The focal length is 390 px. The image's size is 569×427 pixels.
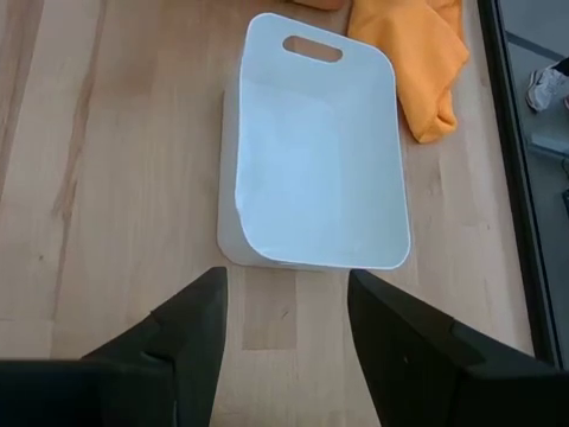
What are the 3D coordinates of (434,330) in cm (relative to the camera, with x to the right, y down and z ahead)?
(2.7, 2.1, 7.1)

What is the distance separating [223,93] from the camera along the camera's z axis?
0.36m

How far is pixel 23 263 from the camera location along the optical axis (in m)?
0.25

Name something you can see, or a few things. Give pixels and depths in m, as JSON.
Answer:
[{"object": "white tub", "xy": [318, 155], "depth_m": 0.383}]

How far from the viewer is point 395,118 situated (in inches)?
13.03

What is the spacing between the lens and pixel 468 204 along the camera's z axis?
46.6cm

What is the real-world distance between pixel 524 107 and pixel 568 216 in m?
0.61

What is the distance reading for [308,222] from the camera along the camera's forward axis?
0.36 meters

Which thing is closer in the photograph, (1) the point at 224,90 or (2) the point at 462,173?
(1) the point at 224,90

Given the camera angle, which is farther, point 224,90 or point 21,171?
point 224,90

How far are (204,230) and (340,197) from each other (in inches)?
5.56

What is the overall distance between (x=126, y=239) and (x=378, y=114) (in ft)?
0.79

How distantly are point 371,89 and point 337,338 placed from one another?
0.748 ft

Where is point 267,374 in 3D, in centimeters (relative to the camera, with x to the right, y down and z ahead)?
(-1.4, 13.0, 31.1)

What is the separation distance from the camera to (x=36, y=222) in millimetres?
262

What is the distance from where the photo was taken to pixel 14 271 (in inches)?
9.81

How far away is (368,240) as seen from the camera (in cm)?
34.8

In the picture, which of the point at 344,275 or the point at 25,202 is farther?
the point at 344,275
